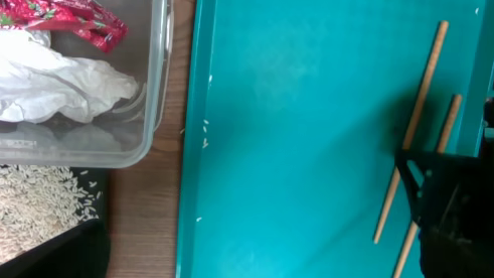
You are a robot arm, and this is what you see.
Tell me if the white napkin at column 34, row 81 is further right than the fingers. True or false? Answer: False.
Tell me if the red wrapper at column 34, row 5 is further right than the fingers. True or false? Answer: False.
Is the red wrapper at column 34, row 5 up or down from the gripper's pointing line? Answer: Move up.
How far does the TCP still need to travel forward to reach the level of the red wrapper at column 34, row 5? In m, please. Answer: 0.158 metres more.
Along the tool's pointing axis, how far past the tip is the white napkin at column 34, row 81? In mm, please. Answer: 161 millimetres along the approach axis.
